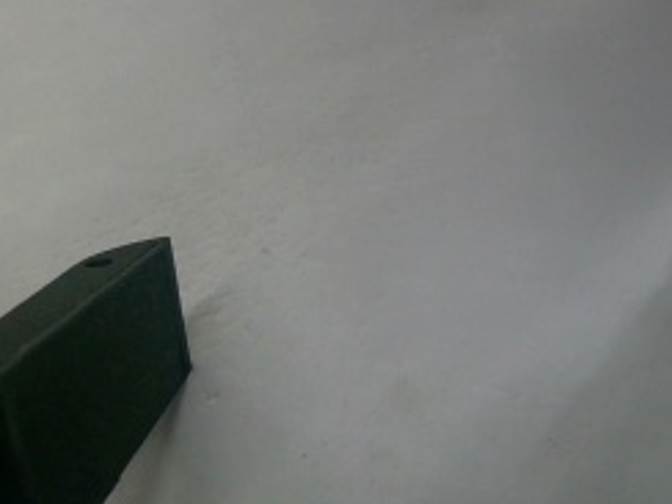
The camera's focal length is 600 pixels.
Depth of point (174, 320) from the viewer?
9.0 centimeters, roughly.
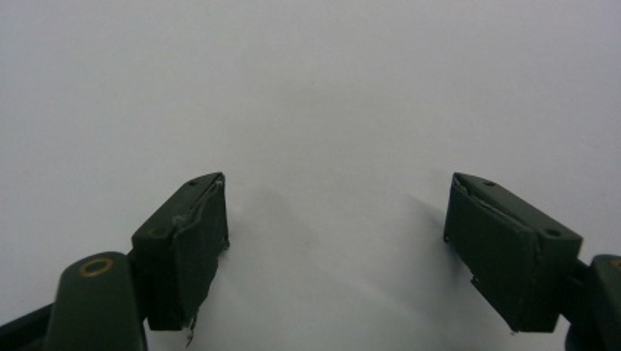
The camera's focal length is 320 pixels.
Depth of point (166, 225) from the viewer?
6.3 centimeters, roughly.
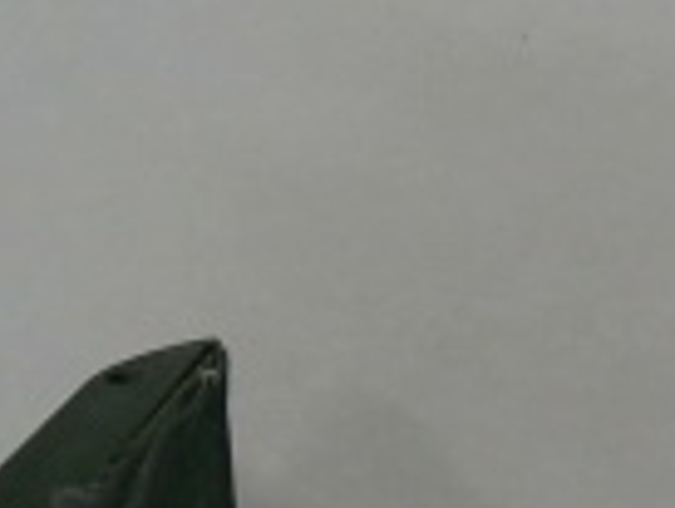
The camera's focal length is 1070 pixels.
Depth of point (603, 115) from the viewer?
13.5 centimeters, roughly.
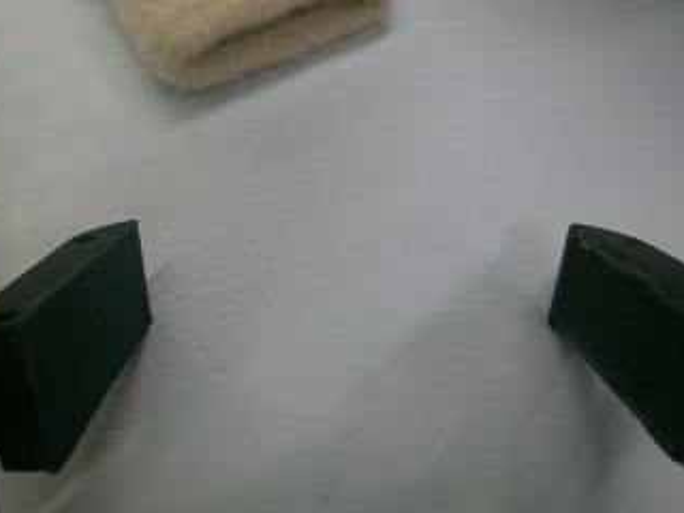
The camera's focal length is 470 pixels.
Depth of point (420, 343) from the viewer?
10.1 centimeters, roughly.
